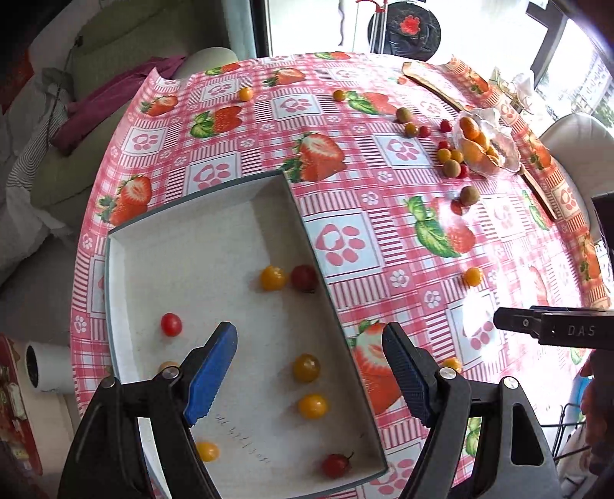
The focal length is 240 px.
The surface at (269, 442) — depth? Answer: The camera's distance to the surface at (269, 442) comes out to 16.1 cm.
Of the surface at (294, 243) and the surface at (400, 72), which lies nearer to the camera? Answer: Comparing how far the surface at (294, 243) and the surface at (400, 72) are from the camera, the nearer is the surface at (294, 243).
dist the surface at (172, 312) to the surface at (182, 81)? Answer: Straight-line distance, the surface at (172, 312) to the surface at (182, 81): 51.5 cm.
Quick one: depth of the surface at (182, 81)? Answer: The photo places the surface at (182, 81) at a depth of 36.4 cm.
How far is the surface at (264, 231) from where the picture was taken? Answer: Looking through the camera, the surface at (264, 231) is about 23.1 cm away.
